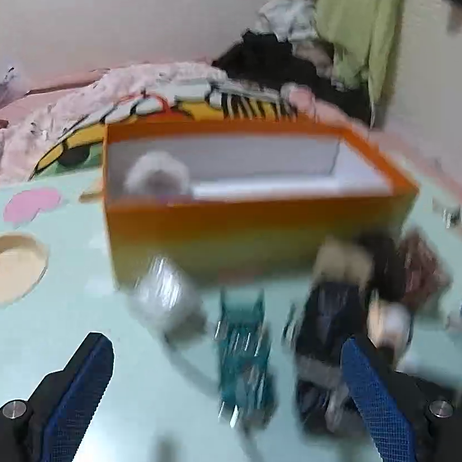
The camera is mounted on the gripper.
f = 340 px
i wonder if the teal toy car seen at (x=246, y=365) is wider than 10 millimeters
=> Yes
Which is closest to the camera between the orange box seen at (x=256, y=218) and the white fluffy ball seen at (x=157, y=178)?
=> I'd say the orange box.
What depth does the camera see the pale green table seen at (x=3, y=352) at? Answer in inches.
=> I'd estimate 6.8 inches.
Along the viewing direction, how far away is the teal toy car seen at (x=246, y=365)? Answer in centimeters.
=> Approximately 16.4 centimeters.
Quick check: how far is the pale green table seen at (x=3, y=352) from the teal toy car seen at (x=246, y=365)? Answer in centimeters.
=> I'd say 14.7 centimeters.
